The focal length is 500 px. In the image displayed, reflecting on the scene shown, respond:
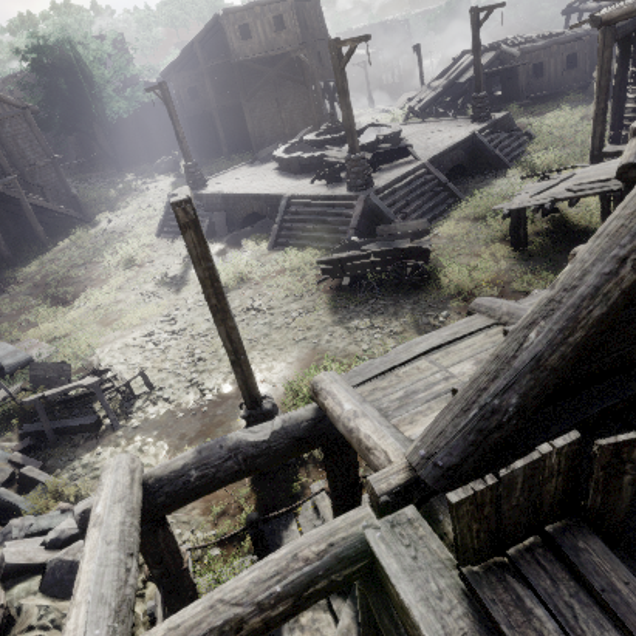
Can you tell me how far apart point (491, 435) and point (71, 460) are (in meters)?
9.58

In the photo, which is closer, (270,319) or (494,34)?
(270,319)

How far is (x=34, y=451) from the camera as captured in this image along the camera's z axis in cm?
1087

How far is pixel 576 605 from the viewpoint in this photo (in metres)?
2.44

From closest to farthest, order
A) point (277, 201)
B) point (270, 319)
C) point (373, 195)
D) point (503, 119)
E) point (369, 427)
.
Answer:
point (369, 427)
point (270, 319)
point (373, 195)
point (277, 201)
point (503, 119)

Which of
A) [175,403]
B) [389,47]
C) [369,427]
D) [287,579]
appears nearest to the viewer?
[287,579]

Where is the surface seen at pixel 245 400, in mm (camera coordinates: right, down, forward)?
(-1181, 1343, 8181)

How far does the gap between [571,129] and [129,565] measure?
89.4 ft

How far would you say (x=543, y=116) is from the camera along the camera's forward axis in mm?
28086

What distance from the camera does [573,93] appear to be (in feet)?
99.6

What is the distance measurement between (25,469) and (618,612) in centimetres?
1028

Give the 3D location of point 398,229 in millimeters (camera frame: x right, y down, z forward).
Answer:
(2402, -2617, 14578)

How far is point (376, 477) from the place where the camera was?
11.5ft

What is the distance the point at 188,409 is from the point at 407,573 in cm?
870

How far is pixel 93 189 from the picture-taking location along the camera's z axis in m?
35.3

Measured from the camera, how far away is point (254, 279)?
16.4 metres

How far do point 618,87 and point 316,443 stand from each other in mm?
17496

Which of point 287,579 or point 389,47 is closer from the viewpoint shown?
point 287,579

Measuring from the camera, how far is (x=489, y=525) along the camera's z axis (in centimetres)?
261

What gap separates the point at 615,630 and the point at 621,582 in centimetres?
23

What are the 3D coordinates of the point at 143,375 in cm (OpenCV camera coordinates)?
(-409, 134, 1181)

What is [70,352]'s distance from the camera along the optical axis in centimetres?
1455

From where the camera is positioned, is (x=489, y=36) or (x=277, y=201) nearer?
(x=277, y=201)
